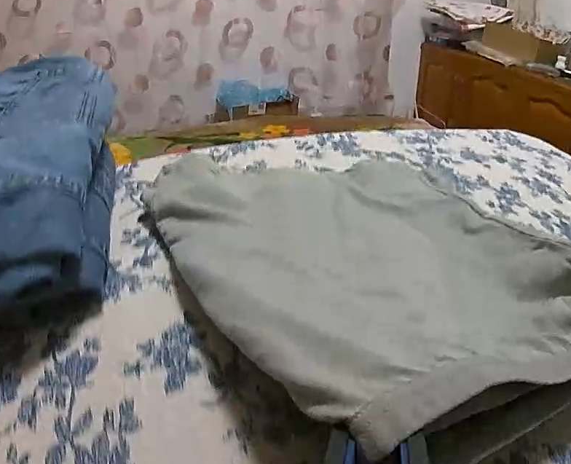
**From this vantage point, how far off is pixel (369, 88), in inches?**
Roughly 87 in from the viewpoint.

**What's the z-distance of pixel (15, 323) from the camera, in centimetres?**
Its depth is about 22 cm.

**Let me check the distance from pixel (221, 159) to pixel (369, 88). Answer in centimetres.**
approx 197 cm

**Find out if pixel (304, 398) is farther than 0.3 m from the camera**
No.

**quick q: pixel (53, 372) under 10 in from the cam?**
Yes.

